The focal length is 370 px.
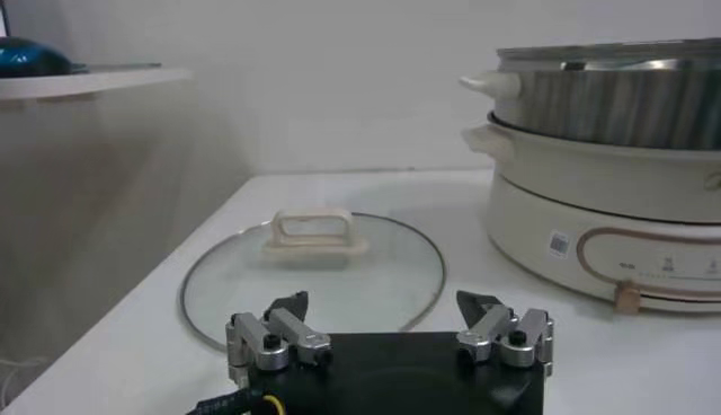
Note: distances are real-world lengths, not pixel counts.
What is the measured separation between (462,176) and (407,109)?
16.2cm

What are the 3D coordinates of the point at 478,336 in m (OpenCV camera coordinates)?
(0.050, 0.052, 0.158)

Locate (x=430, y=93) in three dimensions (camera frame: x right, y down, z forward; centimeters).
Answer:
(13.0, -22.2, 68.6)

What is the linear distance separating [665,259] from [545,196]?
0.326 ft

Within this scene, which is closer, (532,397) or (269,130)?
(532,397)

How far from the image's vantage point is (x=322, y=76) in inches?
26.86

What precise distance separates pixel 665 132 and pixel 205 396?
37.5cm

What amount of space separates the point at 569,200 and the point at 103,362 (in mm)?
411

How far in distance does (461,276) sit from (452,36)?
462 mm

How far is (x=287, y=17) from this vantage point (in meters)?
0.649

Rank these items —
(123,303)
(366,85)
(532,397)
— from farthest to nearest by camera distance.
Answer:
(366,85) → (123,303) → (532,397)

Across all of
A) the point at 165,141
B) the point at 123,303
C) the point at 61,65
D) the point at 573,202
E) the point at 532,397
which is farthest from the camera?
the point at 165,141

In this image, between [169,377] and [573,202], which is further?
[573,202]

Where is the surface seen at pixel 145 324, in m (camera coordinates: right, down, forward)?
(-0.198, 0.102, 0.340)

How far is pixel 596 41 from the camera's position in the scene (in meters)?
0.643

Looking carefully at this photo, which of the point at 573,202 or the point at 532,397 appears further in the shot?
the point at 573,202

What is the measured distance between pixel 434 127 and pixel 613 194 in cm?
44.5

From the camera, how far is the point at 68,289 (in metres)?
0.874

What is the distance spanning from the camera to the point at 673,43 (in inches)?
9.69

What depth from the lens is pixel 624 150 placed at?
0.894 ft

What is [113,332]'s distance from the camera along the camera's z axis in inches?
13.08

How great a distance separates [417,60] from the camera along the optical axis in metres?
0.666

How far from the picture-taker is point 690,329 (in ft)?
0.985
